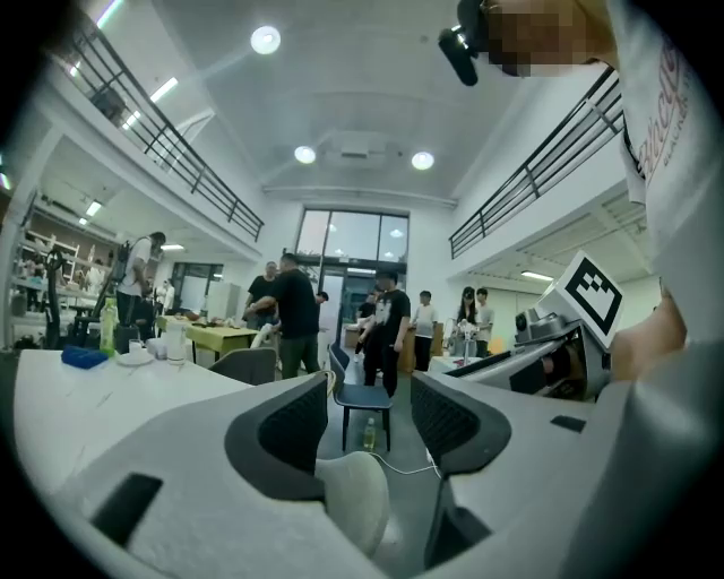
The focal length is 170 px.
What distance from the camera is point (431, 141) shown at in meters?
3.131

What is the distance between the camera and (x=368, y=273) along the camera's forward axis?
5.043 metres

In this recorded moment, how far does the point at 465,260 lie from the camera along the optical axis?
12.693ft

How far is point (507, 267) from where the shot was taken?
3.632 m

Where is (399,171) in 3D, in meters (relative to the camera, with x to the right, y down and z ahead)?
(0.895, -3.269, 4.170)

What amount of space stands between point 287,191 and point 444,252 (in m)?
5.236

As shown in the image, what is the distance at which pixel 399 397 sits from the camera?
202.3 cm

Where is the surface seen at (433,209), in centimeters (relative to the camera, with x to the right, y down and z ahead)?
(213.0, -255.0, 503.0)

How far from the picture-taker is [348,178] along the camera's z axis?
181.63 inches

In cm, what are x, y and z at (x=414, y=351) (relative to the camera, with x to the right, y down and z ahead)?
(94.2, 125.4, 325.7)

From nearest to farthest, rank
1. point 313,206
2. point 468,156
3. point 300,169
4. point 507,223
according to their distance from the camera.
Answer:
point 507,223, point 468,156, point 300,169, point 313,206

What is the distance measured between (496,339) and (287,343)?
5448 mm

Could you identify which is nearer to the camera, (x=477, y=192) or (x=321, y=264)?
(x=477, y=192)

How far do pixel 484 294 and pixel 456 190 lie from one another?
3563mm

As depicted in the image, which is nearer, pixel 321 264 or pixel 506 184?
pixel 506 184

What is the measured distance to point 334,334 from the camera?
473.6 cm

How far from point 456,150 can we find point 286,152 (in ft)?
14.488

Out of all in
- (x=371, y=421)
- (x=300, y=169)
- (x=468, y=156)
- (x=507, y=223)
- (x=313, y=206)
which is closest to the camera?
(x=371, y=421)

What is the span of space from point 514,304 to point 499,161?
4.112m

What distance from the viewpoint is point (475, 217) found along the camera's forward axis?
11.817ft

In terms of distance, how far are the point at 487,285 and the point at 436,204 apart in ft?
9.800

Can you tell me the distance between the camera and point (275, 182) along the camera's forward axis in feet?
15.286
